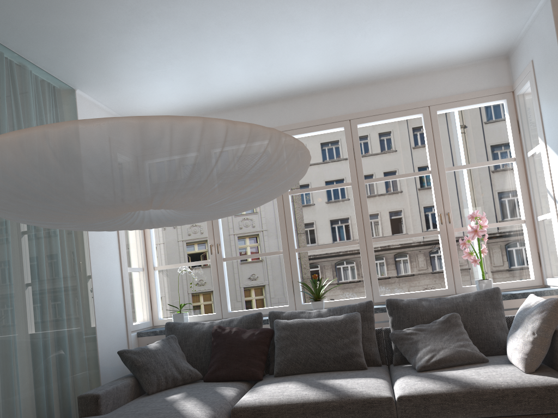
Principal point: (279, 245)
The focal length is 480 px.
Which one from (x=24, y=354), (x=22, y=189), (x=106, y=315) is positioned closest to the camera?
(x=22, y=189)

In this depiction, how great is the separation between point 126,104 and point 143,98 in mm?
184

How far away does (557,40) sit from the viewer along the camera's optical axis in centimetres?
315

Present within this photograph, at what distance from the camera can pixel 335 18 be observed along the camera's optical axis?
319 centimetres

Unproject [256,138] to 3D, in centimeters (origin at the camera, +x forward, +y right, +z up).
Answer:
(164, -7, 36)

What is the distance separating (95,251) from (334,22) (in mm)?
2436

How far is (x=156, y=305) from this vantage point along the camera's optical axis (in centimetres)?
457

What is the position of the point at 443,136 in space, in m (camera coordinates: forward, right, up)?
(54.71, 18.65, 12.31)

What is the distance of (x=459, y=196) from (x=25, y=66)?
182ft

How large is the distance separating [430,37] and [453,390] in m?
2.55

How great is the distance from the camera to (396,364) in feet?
11.2

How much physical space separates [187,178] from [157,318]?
125 inches

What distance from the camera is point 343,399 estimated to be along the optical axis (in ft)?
8.97

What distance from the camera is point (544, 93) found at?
346 cm

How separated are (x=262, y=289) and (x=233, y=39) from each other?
192ft

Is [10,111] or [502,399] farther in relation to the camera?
[10,111]

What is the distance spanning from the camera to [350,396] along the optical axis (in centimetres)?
275

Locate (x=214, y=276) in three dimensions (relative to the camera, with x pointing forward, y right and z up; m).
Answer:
(4.48, -0.60, -0.29)

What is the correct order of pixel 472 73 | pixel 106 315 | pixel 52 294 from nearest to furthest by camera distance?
pixel 52 294 → pixel 106 315 → pixel 472 73

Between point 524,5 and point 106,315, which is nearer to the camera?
point 524,5

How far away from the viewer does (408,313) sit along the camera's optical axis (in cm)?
351

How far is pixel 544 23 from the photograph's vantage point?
331cm
